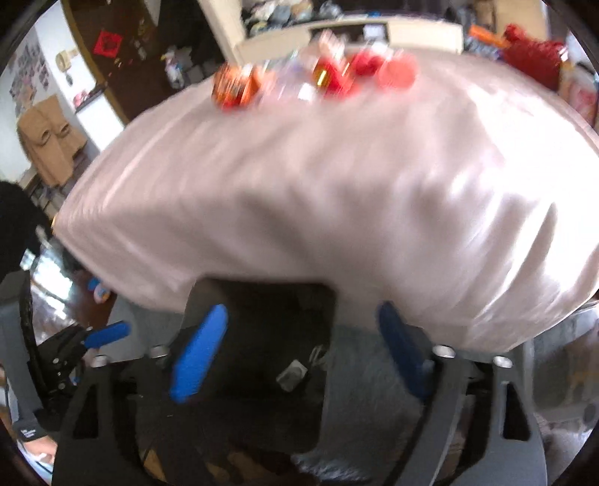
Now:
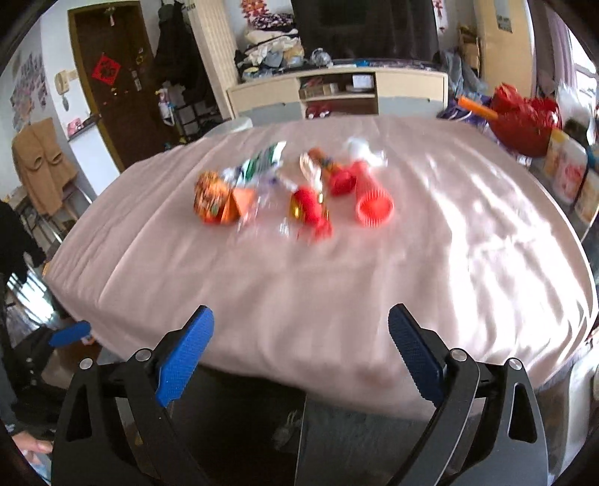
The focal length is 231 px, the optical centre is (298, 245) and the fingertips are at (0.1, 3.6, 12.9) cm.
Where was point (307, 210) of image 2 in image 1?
[331, 74]
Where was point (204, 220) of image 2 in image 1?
[223, 105]
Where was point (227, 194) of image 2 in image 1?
[248, 77]
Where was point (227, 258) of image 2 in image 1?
[247, 122]
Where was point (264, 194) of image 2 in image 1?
[284, 80]
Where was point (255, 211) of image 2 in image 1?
[275, 88]
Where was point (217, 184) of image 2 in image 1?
[236, 71]
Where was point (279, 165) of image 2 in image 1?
[298, 57]
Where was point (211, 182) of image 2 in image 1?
[230, 70]
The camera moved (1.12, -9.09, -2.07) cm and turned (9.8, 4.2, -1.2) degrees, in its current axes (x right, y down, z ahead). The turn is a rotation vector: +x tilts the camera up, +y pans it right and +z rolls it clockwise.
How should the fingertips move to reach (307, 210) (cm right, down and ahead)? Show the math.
Match in image 1: (331, 74)
Lens distortion: too large to triangulate
Depth ≈ 20.9 cm
Right of the camera = (x − centre x) × depth ÷ focal length = (307 − 298) × 20.9 ÷ 231 = 0.8 cm
Down from the camera = (y − centre y) × depth ÷ focal length = (210 − 245) × 20.9 ÷ 231 = -3.2 cm
From the fingertips = (right, down, depth) − fingertips = (0.8, -3.2, 20.9) − (0.1, 3.6, 12.9) = (0.7, -6.8, 8.0) cm
Between the fingers? no
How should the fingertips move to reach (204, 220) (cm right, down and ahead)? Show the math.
Match in image 1: (223, 105)
Lens distortion: too large to triangulate
Depth ≈ 25.3 cm
Right of the camera ≈ -11.0 cm
Down from the camera ≈ -3.0 cm
From the fingertips = (right, down, depth) − fingertips = (-11.0, -3.0, 25.3) − (0.1, 3.6, 12.9) = (-11.1, -6.6, 12.4) cm
Between the fingers? no
